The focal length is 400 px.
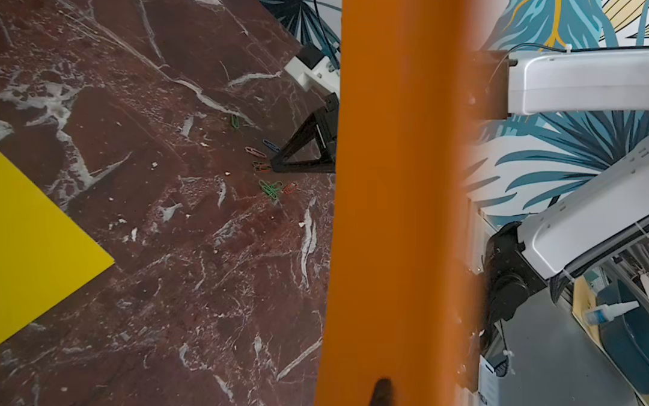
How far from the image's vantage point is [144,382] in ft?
1.081

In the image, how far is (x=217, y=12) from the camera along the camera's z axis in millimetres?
650

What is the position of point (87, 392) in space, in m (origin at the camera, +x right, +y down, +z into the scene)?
(-0.150, 0.114, 0.309)

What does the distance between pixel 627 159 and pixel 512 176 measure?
1.227 ft

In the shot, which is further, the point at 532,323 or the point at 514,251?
the point at 532,323

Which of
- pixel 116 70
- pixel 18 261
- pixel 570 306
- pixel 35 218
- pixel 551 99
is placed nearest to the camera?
pixel 18 261

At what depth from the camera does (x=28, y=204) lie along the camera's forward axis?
1.148 feet

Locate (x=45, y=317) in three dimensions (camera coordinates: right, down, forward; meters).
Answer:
(-0.183, 0.070, 0.318)

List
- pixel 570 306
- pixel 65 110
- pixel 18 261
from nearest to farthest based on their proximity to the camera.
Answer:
pixel 18 261 < pixel 65 110 < pixel 570 306

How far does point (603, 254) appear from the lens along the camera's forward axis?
42.6 cm

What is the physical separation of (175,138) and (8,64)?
0.143 m

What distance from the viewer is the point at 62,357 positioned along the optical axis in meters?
0.312

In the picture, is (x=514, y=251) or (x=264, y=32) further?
(x=264, y=32)

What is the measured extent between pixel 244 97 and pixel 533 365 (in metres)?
0.586

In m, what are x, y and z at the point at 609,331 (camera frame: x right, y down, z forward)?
(0.610, 0.258, 0.794)

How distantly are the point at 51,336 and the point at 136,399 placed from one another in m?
0.068

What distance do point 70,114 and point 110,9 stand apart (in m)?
0.176

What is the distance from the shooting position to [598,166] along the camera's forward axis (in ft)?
2.294

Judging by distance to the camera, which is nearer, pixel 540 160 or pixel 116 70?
pixel 116 70

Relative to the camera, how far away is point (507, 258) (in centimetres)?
48.2

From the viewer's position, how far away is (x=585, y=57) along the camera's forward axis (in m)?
0.355

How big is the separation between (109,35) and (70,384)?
1.146 ft

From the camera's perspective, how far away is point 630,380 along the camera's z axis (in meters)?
0.783
